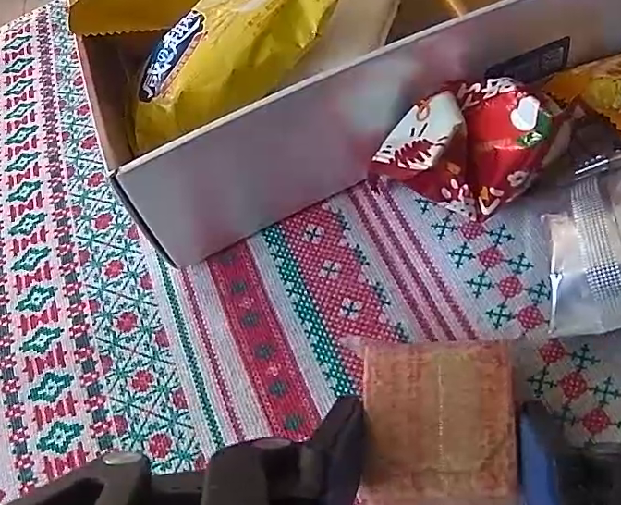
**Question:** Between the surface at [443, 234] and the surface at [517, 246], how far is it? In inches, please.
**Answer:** 0.9

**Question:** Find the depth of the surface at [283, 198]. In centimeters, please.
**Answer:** 20.4

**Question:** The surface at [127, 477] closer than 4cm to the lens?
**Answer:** no

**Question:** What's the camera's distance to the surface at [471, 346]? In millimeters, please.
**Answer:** 146

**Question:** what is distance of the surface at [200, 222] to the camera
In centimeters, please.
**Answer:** 19.8

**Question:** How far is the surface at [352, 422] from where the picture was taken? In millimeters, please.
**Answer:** 133

